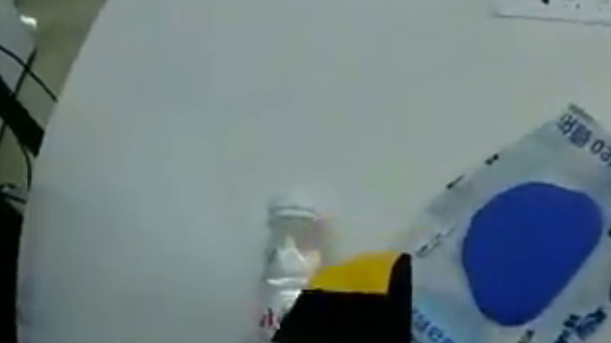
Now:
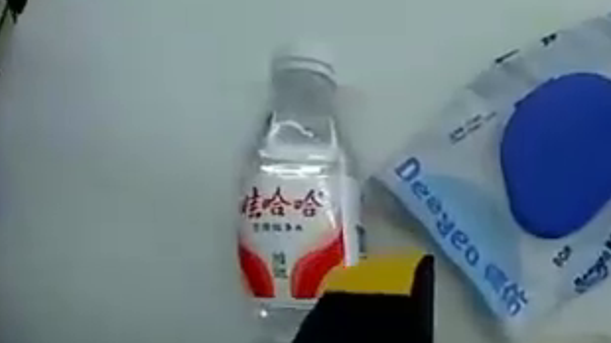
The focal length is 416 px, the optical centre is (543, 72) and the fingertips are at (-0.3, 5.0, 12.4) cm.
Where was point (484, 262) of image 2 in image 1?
out of view
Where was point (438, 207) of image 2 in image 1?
[414, 310]
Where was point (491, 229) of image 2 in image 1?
[462, 323]
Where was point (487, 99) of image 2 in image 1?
[445, 219]
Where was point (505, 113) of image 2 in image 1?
[462, 227]
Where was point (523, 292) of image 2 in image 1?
out of view
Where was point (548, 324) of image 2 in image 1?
out of view
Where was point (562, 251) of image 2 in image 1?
[525, 335]
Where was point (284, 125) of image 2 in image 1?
[284, 259]
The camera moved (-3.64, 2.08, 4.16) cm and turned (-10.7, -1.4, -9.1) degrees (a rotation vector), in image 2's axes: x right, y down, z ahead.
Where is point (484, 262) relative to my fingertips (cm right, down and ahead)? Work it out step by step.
Match in image 1: out of view, so can't triangulate
Depth by eye ≈ 17.6 cm
Right of the camera ≈ -2.7 cm
Down from the camera ≈ 8.7 cm
Offset = (right, down, depth) - fingertips = (-2.7, 8.7, 17.6) - (-0.3, 5.0, 12.4) = (-2.4, 3.7, 5.2) cm
Between the fingers? no
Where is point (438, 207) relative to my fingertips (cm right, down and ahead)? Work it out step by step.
Match in image 1: (414, 310)
Lens distortion: too large to triangulate
Depth by eye ≈ 17.5 cm
Right of the camera ≈ -4.7 cm
Down from the camera ≈ 6.1 cm
Offset = (right, down, depth) - fingertips = (-4.7, 6.1, 17.5) - (-0.3, 5.0, 12.4) = (-4.4, 1.1, 5.1) cm
Between the fingers? no
